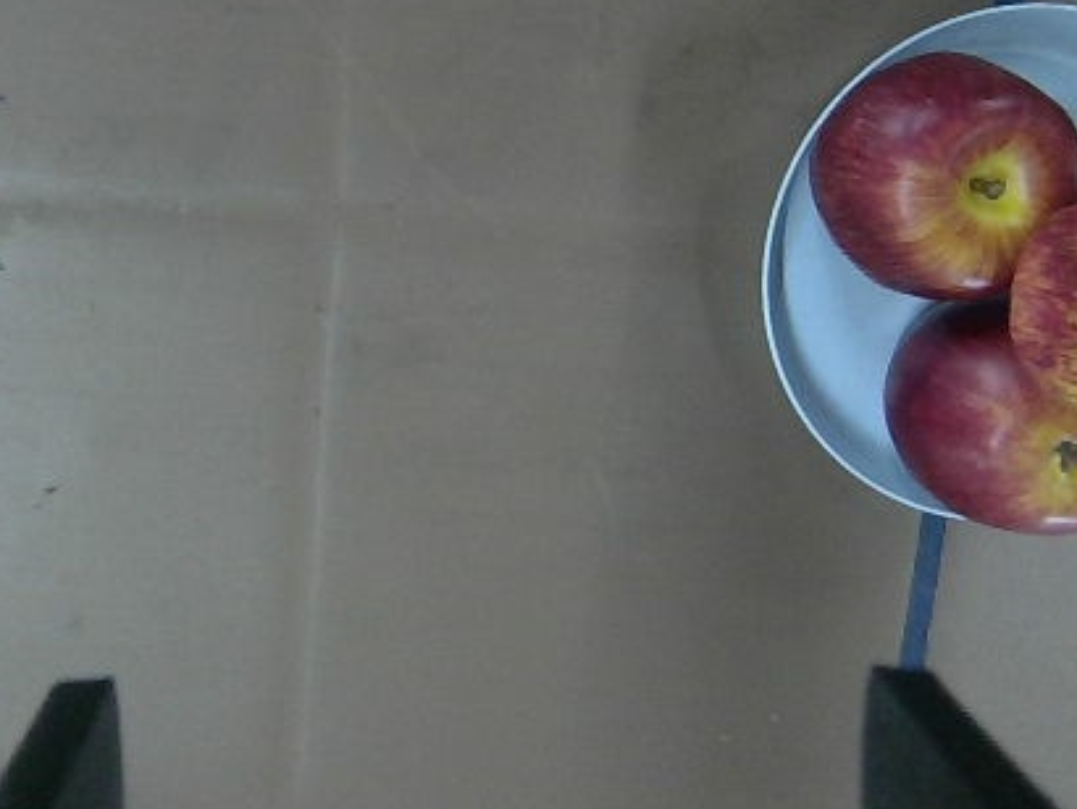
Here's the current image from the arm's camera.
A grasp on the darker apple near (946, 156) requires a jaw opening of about 6.8 cm.
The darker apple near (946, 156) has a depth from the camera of 36.4 cm.
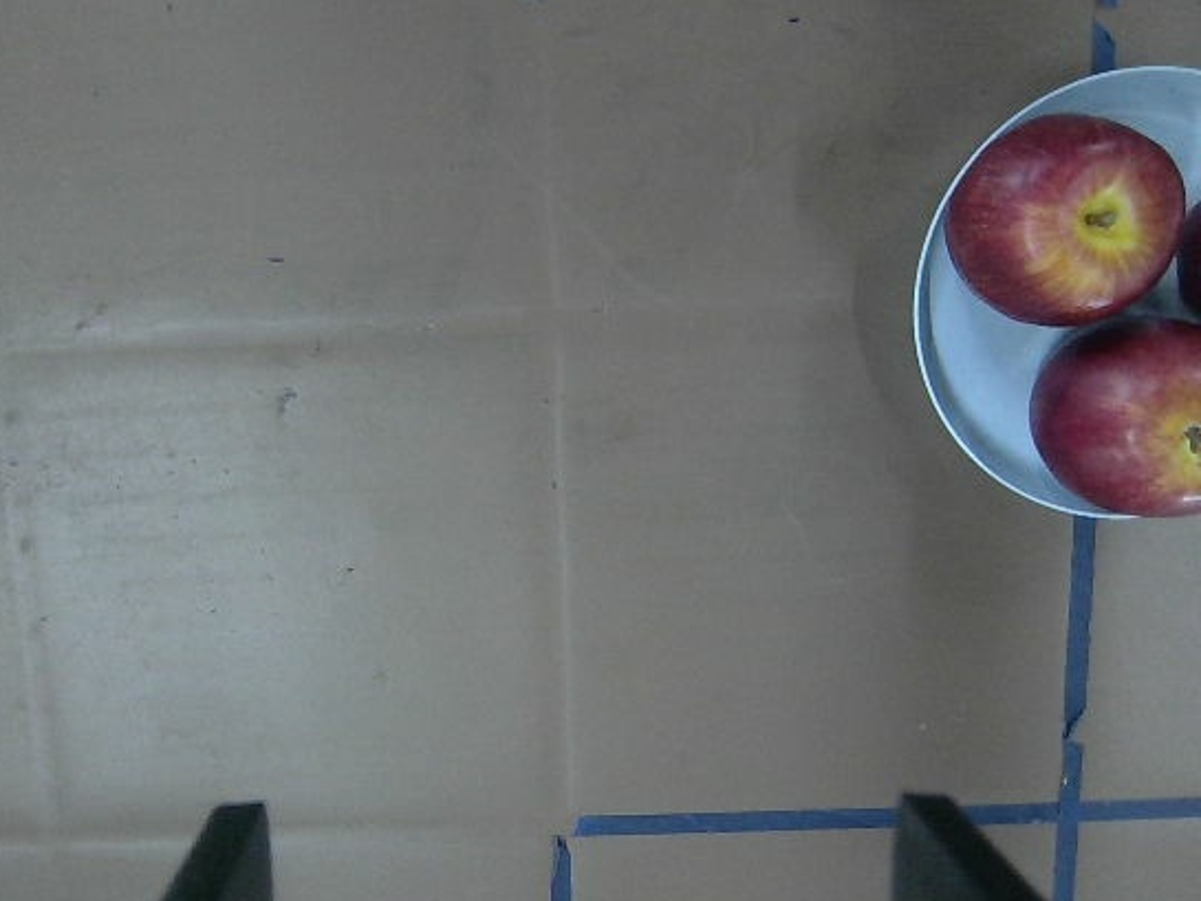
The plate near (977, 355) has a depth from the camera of 42.9 cm.
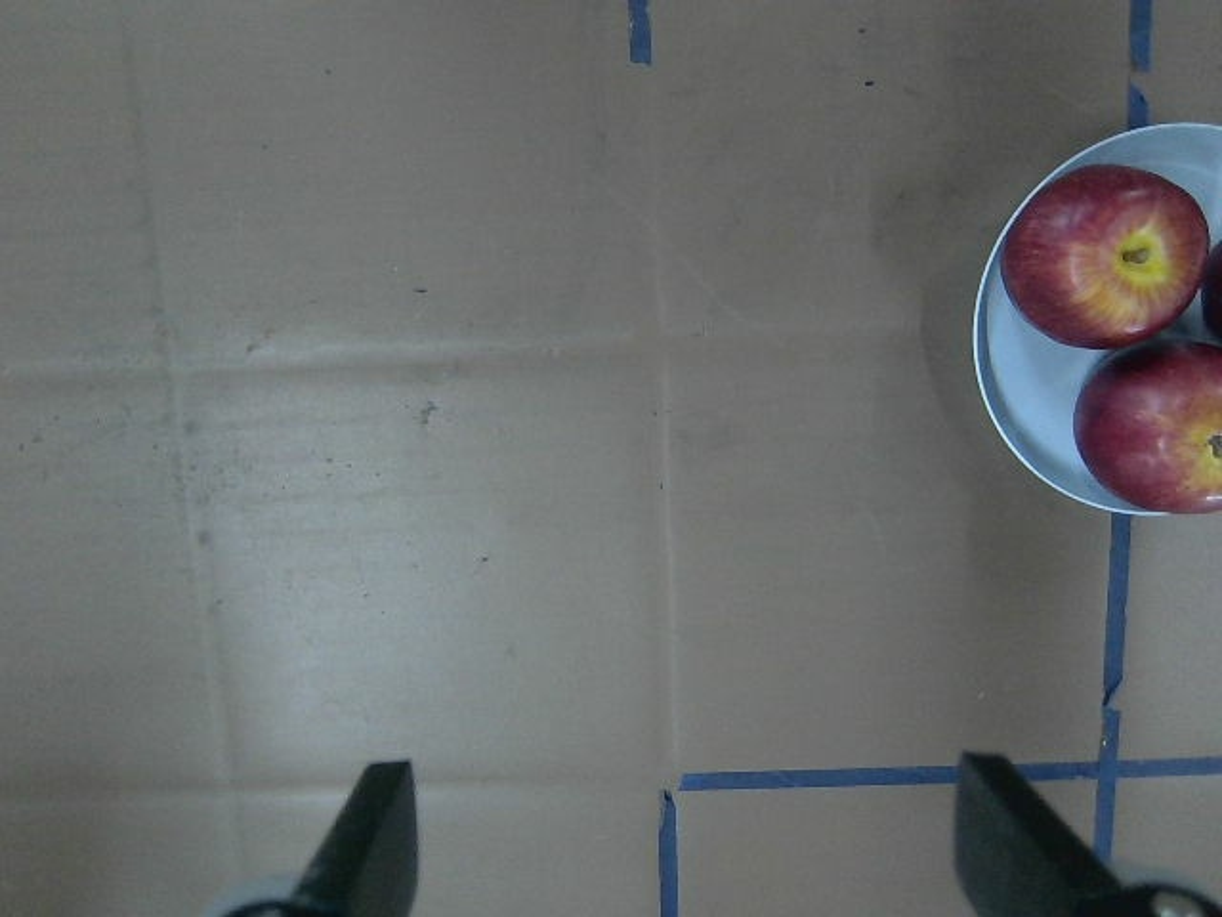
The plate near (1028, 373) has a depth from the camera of 42.9 cm.
